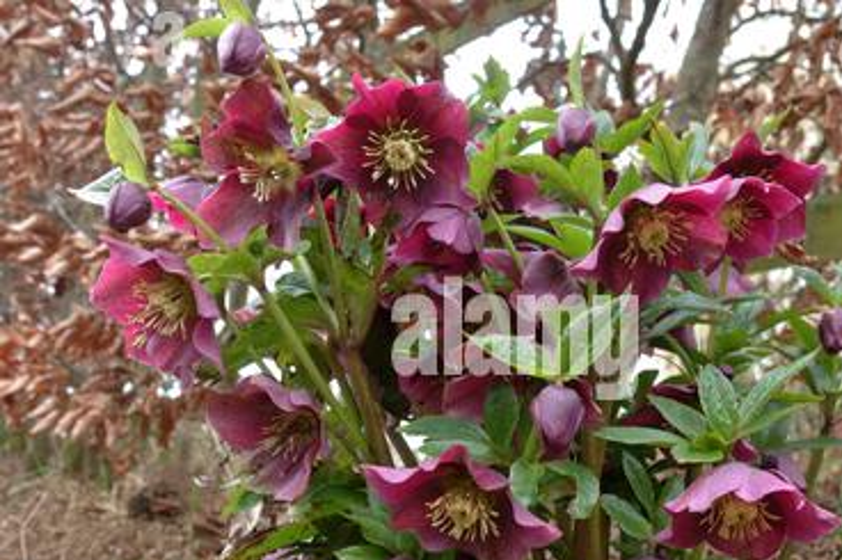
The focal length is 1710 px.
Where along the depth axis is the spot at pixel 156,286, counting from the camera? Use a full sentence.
The distance from the camera to the spot at pixel 156,286 is 60.9 cm.

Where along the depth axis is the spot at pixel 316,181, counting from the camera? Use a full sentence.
The distance from the camera to the spot at pixel 316,181 is 60.3 cm.

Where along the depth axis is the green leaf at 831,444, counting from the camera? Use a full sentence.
The distance from the camera to the green leaf at 831,444 is 66.1 cm.

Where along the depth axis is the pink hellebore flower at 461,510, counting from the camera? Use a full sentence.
The distance from the camera to the pink hellebore flower at 461,510 is 58.4 cm.

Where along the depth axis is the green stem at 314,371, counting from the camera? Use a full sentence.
The distance from the camera to the green stem at 314,371 is 61.6 cm.

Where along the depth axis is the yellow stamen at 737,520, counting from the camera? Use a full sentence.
The distance from the camera to the yellow stamen at 737,520 is 60.4 cm.

